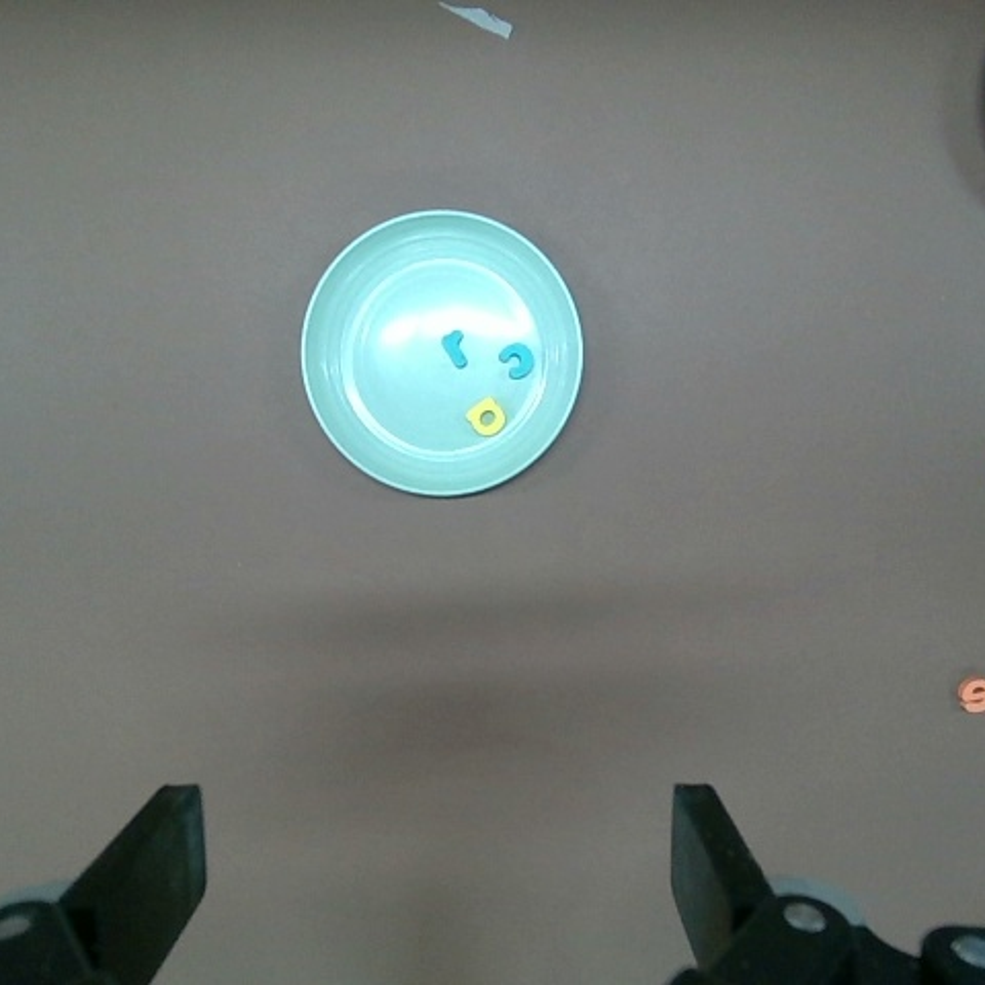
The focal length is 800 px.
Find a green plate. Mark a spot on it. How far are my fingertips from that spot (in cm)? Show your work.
Where the fingertips would meet: at (440, 802), depth: about 16.4 cm
Green plate: at (440, 333), depth: about 57.2 cm
Forward = object depth - fingertip depth = 57.2 - 16.4 = 40.8 cm
Right of the fingertips: about -2.6 cm
Down from the fingertips: about -18.3 cm
Total distance = sqrt(forward^2 + right^2 + down^2) = sqrt(40.8^2 + (-2.6)^2 + (-18.3)^2) = 44.8 cm
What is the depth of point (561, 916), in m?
0.629
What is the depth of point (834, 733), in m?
0.612
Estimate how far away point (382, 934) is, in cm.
63.2
